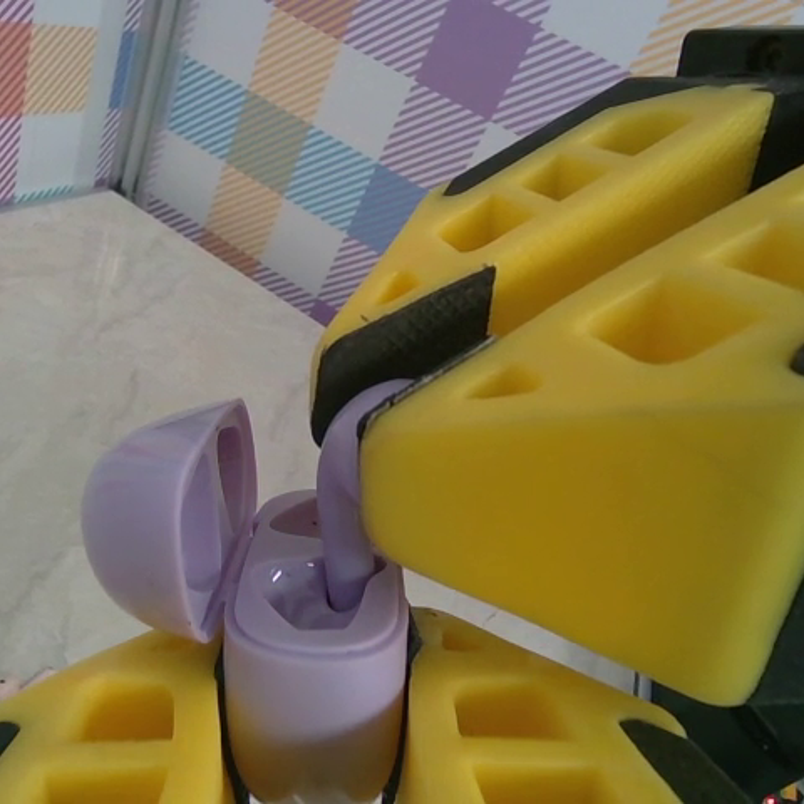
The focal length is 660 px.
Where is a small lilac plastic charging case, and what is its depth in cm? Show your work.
Pixel: (181, 551)
Opposite edges: (144, 429), (390, 770)
Span in pixels = √((390 - 144)² + (770 - 429)²) = 420 px
Physical span ≈ 4.6 cm
Distance from the camera = focal length · physical span / span in pixels = 660 · 4.6 / 420 = 7.2 cm
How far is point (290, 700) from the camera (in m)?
0.065
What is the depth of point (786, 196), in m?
0.061
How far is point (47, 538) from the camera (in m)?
0.398
